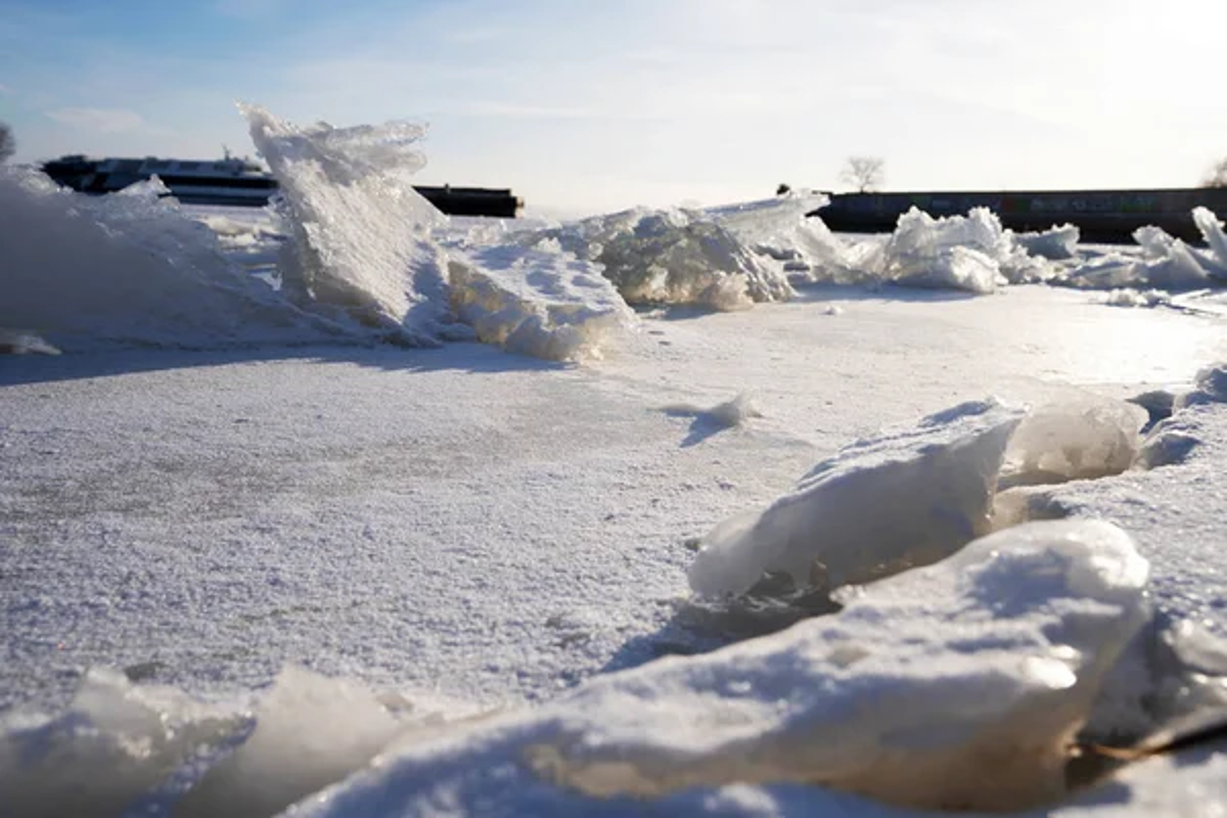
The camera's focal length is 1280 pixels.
Query: Along the viewing direction, how far away is the ice pile at pixel x=915, y=493? [metres] Reply in plain English.
Result: The distance from the camera to the ice pile at pixel x=915, y=493 comes out to 1.27 metres.
